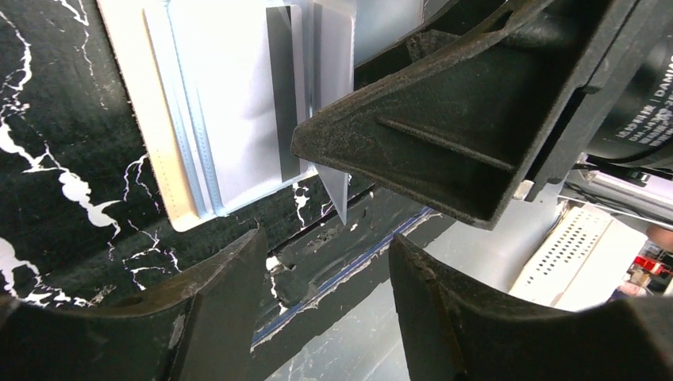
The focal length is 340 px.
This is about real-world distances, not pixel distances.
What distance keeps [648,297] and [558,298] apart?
770 millimetres

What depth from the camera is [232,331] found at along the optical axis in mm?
96

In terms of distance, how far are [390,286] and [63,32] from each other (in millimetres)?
329

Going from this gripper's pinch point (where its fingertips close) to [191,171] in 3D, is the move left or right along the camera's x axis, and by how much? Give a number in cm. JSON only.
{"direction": "left", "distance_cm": 6.0}

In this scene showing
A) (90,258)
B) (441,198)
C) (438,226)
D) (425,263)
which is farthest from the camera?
(438,226)

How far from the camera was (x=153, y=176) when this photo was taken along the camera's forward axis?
0.151 metres

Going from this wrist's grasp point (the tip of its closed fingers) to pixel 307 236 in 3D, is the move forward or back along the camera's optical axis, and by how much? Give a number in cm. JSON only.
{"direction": "forward", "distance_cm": 9.0}

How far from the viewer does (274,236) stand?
21.7cm

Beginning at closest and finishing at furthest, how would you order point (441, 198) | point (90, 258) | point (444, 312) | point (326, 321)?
point (444, 312) < point (441, 198) < point (90, 258) < point (326, 321)

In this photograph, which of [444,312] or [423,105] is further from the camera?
[423,105]

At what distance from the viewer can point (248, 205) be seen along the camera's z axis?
0.194m

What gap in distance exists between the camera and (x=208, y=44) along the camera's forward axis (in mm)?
135

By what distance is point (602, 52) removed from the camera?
0.295 ft

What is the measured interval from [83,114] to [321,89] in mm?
101

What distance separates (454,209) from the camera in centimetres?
12.3

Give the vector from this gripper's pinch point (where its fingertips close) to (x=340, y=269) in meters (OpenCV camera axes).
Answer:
(0.011, 0.045, 0.136)

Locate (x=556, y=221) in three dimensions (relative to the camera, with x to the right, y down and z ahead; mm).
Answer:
(524, 63, 786)

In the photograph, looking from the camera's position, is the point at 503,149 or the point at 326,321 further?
the point at 326,321

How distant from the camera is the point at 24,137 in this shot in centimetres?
11.6

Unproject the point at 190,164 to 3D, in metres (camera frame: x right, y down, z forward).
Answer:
(-0.062, -0.013, 0.152)

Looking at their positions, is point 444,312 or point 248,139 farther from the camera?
point 248,139

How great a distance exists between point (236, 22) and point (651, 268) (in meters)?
3.717

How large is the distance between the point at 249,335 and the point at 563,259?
804 mm

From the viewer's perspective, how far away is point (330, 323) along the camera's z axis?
31.0cm

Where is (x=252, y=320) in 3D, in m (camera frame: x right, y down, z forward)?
(-0.028, 0.045, 0.122)

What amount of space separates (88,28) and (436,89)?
0.392ft

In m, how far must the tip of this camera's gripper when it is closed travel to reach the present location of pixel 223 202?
0.055
